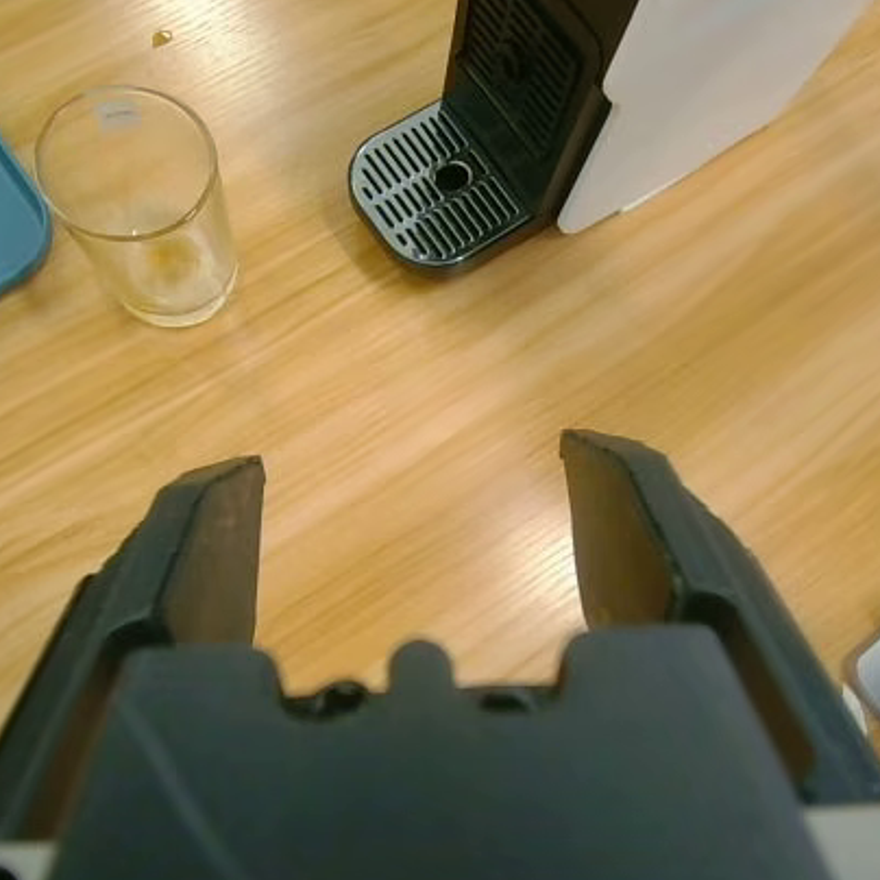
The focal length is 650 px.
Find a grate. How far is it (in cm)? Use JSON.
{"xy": [519, 59], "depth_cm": 28.0}
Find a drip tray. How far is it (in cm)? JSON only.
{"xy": [425, 190], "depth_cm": 33.8}
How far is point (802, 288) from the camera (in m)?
0.375
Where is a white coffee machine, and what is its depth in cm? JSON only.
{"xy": [610, 66], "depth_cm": 24.2}
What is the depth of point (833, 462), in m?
0.356
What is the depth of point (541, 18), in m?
0.256
